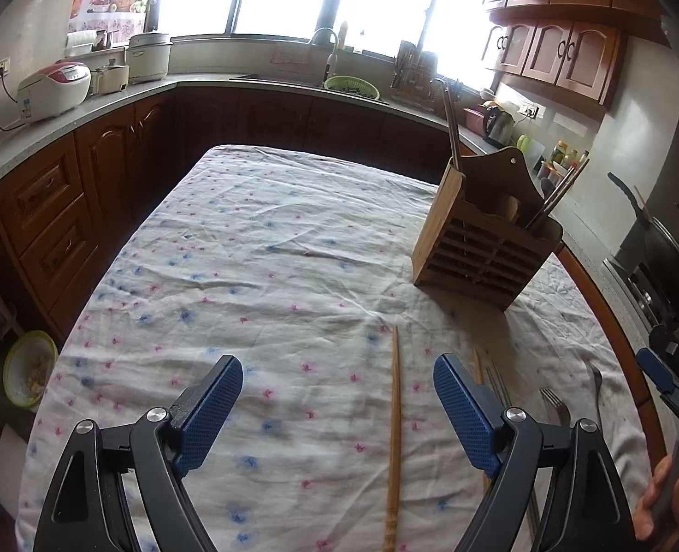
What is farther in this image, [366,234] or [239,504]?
[366,234]

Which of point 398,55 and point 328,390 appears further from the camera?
point 398,55

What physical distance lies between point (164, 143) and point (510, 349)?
155.2cm

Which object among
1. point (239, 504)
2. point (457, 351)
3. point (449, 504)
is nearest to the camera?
point (239, 504)

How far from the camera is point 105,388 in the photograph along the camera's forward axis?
150 millimetres

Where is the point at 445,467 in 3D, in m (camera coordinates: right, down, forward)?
(0.084, 0.149, 0.174)

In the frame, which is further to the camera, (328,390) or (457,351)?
(457,351)

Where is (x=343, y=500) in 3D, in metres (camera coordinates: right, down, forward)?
(0.003, 0.148, 0.146)

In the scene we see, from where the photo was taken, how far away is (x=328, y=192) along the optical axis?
0.44 metres

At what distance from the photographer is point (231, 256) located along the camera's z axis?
288mm

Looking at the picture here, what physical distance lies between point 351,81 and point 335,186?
130.3cm

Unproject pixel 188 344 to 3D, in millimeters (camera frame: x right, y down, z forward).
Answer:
(-121, 55, 202)

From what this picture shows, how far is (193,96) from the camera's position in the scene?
1058mm

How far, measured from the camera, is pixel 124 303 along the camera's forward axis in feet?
0.68

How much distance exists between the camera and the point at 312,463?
0.16 m

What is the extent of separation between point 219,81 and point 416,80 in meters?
1.10

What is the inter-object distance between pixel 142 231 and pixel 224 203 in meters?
0.12

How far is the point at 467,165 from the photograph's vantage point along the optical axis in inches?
11.13

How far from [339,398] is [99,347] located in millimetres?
208

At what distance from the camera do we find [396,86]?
4.567ft

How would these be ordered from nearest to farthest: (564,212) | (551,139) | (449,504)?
(449,504) < (564,212) < (551,139)

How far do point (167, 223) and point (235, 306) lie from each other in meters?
0.16

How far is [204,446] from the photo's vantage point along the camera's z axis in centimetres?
7.4
